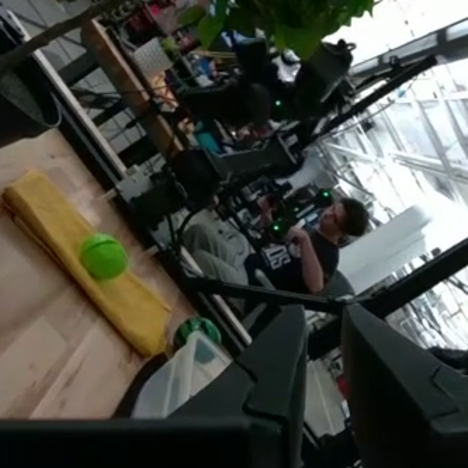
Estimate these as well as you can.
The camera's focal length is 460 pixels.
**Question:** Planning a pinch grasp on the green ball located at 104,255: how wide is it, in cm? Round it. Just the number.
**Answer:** 4

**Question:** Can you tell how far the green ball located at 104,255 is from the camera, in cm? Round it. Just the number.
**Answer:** 50

